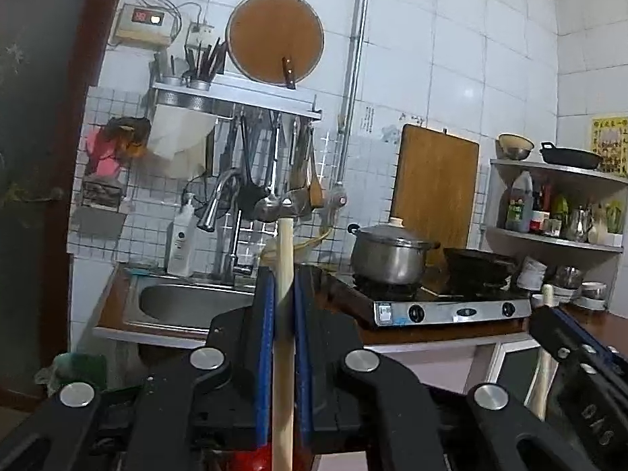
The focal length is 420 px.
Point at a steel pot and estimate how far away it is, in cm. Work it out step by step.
Location: (389, 254)
Edge pixels: (351, 257), (437, 247)
Size in pixels = sqrt((437 - 351)^2 + (257 - 247)^2) = 87 px
Real size: about 27.3 cm
Depth = focal length * real size / size in pixels = 420 * 27.3 / 87 = 131.8 cm
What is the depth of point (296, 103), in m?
1.468
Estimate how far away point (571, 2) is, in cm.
188.0
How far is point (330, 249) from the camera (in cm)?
156.9
